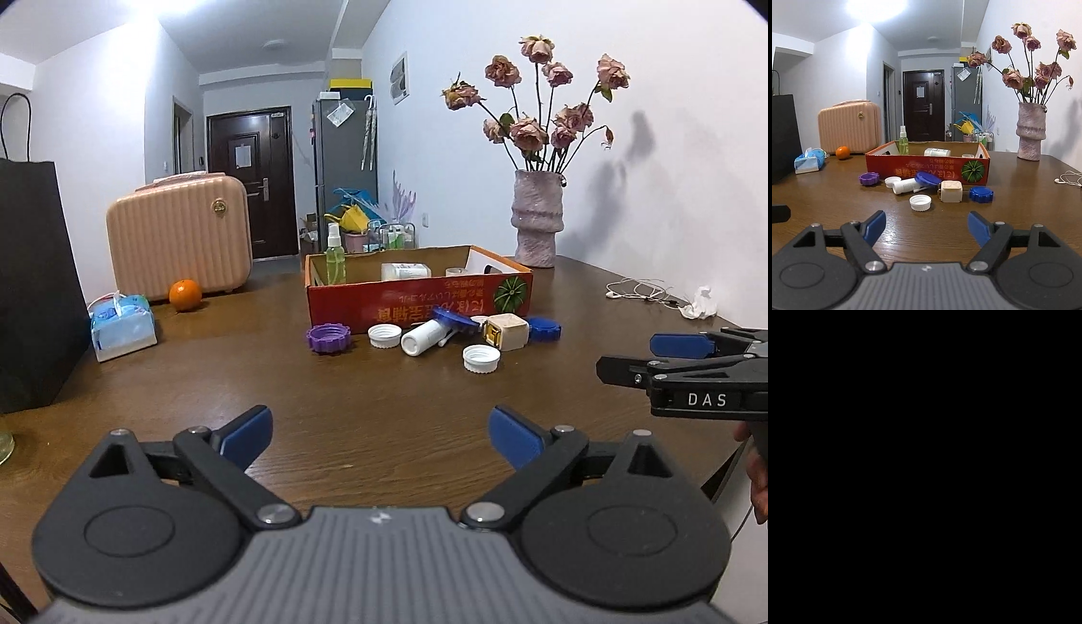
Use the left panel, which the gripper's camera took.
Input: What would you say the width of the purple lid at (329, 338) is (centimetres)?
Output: My estimate is 5.2 centimetres.
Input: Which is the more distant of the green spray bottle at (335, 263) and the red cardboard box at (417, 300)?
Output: The more distant is the green spray bottle.
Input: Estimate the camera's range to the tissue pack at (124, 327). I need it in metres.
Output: 0.418 metres from the camera.
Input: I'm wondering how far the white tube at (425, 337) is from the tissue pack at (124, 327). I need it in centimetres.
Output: Approximately 42.0 centimetres.
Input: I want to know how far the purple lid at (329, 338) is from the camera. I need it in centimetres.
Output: Roughly 42.0 centimetres from the viewpoint.
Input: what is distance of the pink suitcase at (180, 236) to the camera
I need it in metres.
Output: 0.608 metres from the camera.
